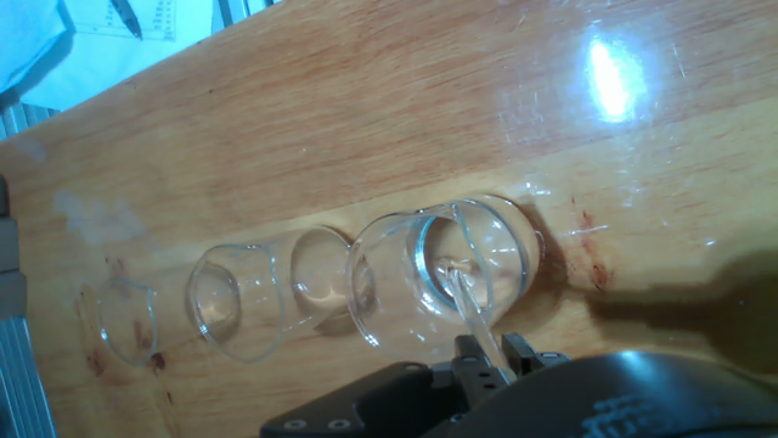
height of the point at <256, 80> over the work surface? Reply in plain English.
Its height is 0 mm.
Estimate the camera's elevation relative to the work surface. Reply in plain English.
The camera is at 356 mm.
